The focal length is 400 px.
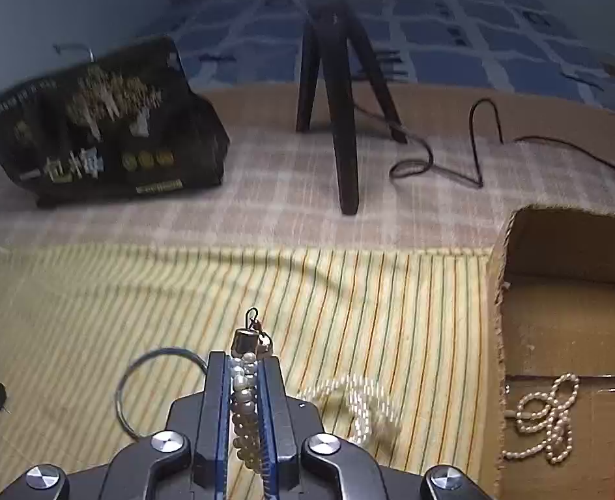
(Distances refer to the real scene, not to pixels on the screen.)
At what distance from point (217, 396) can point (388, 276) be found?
0.209 meters

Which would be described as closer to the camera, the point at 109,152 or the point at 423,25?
the point at 109,152

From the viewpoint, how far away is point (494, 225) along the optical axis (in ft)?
1.005

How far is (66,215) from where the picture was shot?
1.199 ft

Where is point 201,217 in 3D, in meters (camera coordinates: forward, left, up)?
(0.342, 0.092, 0.029)

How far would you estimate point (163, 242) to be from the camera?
0.327 metres

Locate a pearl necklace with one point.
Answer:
[245, 416]

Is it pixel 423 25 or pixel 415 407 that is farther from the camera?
pixel 423 25

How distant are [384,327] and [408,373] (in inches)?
1.39

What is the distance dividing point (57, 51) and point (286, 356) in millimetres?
718

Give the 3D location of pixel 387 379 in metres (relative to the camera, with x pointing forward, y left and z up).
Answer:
(0.235, -0.051, -0.078)

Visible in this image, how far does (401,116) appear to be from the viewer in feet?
1.345

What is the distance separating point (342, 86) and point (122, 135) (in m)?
0.195

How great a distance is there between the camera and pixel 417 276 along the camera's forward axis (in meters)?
0.282

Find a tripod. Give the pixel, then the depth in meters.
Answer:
(337,99), 0.295 meters

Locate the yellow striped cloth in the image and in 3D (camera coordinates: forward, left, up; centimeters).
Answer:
(103,302), at (28.8, 16.1, -4.2)

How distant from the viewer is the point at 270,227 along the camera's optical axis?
1.067 feet

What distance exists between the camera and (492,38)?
23.15 inches

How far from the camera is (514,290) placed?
0.257 metres

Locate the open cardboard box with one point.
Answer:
(586,255)

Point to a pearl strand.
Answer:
(546, 420)

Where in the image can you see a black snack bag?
[103,132]

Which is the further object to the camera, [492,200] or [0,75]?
[0,75]
